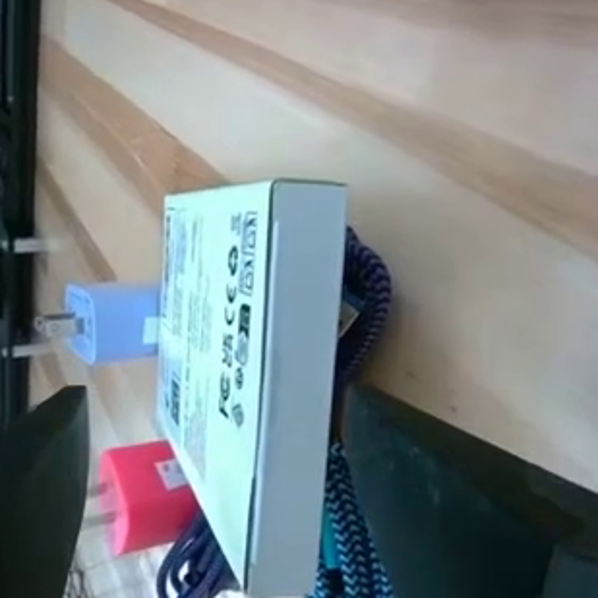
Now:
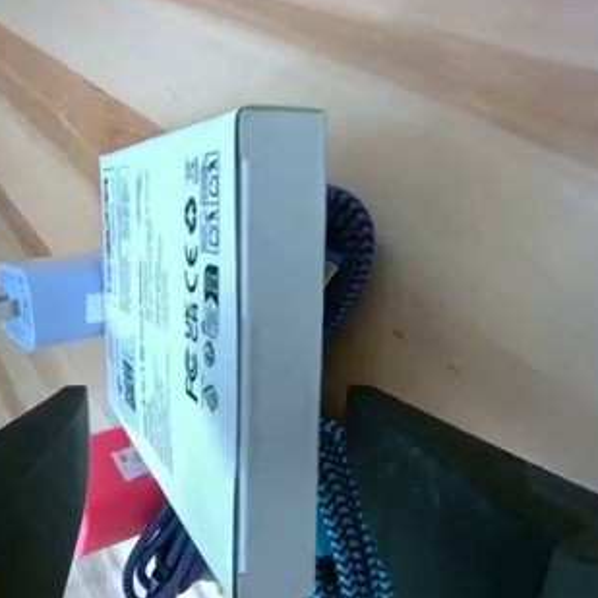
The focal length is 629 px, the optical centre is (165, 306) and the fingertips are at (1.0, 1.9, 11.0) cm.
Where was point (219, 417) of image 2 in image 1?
[243, 431]
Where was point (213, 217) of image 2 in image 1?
[250, 265]
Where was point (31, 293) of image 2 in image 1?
[96, 313]
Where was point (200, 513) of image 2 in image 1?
[225, 520]
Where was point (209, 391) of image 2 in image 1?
[237, 410]
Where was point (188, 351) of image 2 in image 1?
[223, 374]
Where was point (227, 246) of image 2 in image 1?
[258, 290]
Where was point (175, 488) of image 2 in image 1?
[206, 497]
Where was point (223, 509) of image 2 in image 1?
[242, 512]
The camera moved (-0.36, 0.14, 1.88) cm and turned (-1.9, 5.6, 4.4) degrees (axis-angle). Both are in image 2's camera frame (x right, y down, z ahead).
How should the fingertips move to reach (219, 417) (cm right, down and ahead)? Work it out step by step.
Match in image 1: (243, 431)
Lens distortion: small
With the camera's turn undone = (243, 431) rotated by (1.9, -5.6, -4.4) degrees = (189, 405)
Shift in x = 189 − 219 = -30 px
Pixels from centre = 189 − 165 = 24 px
Depth = (focal length × move right − pixels from centre × move ahead) / shift = (629 × (-0.36) − 24 × 1.88) / (-30) = (-226.44 − 45.12) / (-30) = -271.56 / (-30) = 9.1 cm
Right of the camera = (x − centre x) × depth / focal length = (219 − 165) × 9.1 / 629 = 0.8 cm
Down from the camera = (y − centre y) × depth / focal length = (417 − 306) × 9.1 / 629 = 1.6 cm
Offset = (right, down, depth) − fingertips = (0.8, 1.6, 9.1) − (1.0, 1.9, 11.0) = (-0.2, -0.3, -1.9) cm
If I closed now, would that point be between the fingertips? yes
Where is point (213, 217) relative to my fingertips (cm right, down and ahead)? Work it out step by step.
Match in image 1: (250, 265)
Lens distortion: small
With the camera's turn undone = (250, 265) rotated by (1.9, -5.6, -4.4) degrees = (184, 240)
Shift in x = 184 − 213 = -29 px
Pixels from centre = 184 − 165 = 19 px
Depth = (focal length × move right − pixels from centre × move ahead) / shift = (629 × (-0.36) − 19 × 1.88) / (-29) = (-226.44 − 35.72) / (-29) = -262.16 / (-29) = 9.0 cm
Right of the camera = (x − centre x) × depth / focal length = (213 − 165) × 9.0 / 629 = 0.7 cm
Down from the camera = (y − centre y) × depth / focal length = (217 − 306) × 9.0 / 629 = -1.3 cm
Offset = (right, down, depth) − fingertips = (0.7, -1.3, 9.0) − (1.0, 1.9, 11.0) = (-0.3, -3.2, -2.0) cm
If I closed now, would that point be between the fingertips? no
